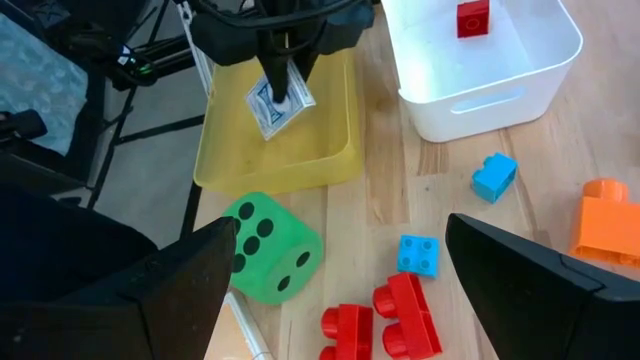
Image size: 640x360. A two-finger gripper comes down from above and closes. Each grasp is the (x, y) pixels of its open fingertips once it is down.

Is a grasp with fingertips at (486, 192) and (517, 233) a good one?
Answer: No

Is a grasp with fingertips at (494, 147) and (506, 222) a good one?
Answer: No

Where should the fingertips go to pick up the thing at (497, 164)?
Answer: [[470, 169], [517, 195]]

